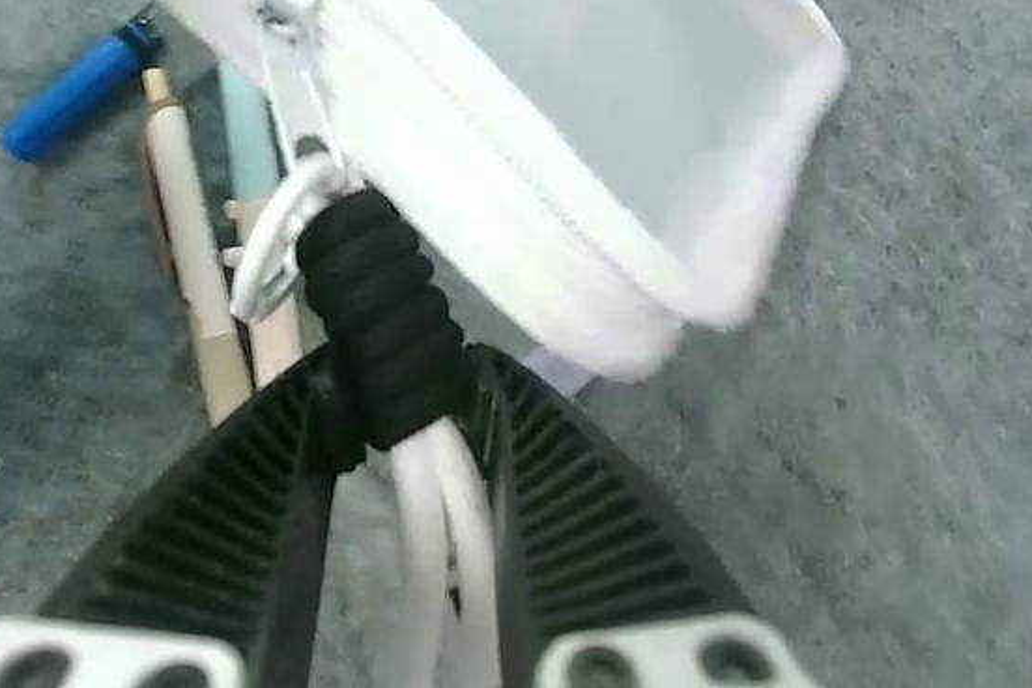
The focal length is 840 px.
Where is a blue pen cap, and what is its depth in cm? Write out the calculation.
Location: (77, 96)
Opposite edges: (12, 152), (152, 28)
Apparent span = sqrt((152 - 12)^2 + (152 - 28)^2) = 187 px
Real span ≈ 5.0 cm
Depth = focal length * real span / apparent span = 840 * 5.0 / 187 = 22.5 cm
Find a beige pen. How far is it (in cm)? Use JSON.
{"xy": [199, 281], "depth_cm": 21.6}
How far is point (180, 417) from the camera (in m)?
0.215
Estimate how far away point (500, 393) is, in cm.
12.0
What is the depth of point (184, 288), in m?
0.217
